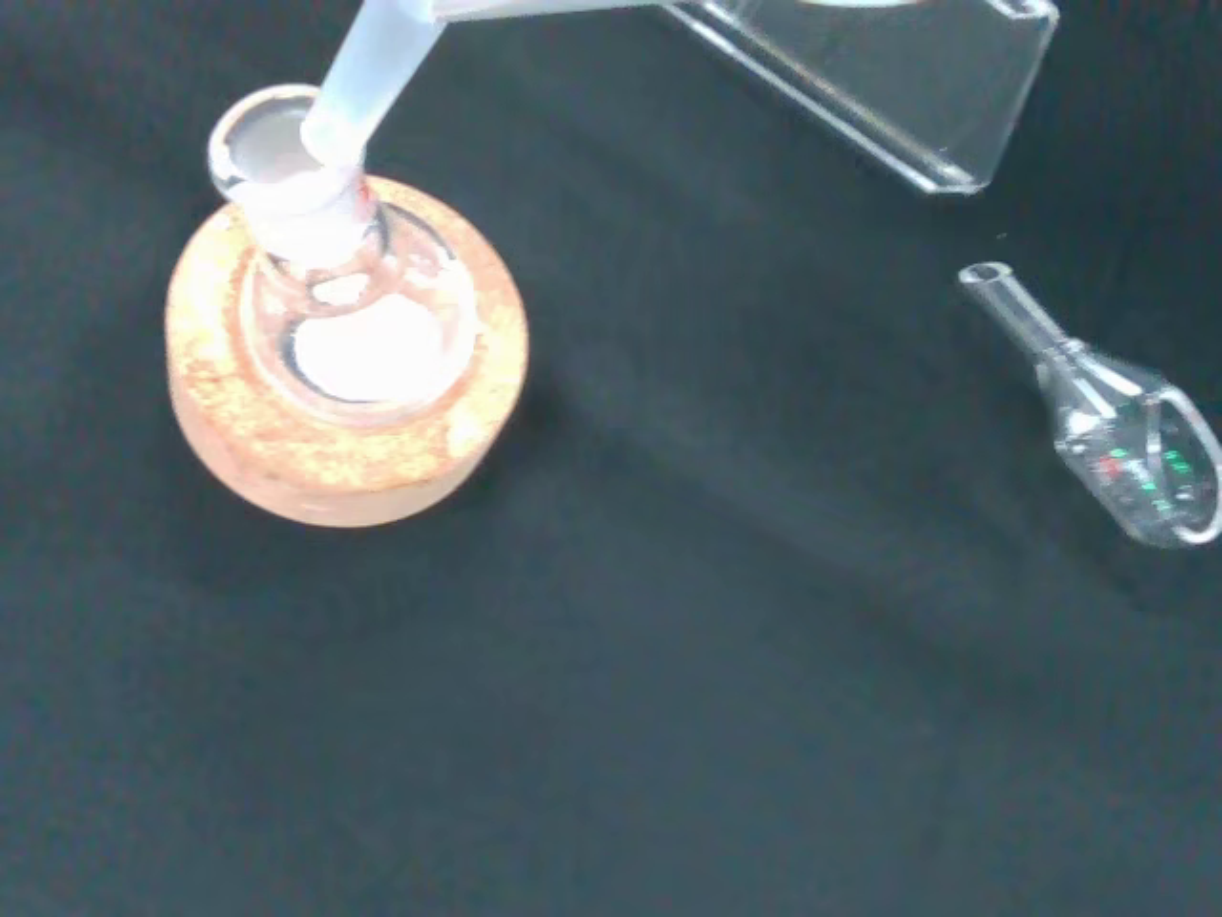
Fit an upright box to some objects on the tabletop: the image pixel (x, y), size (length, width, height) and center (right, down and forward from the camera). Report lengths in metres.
cork ring stand: [289, 463]; [0.078, 0.073, 0.033]; [-0.061, -0.021, 0.271] m

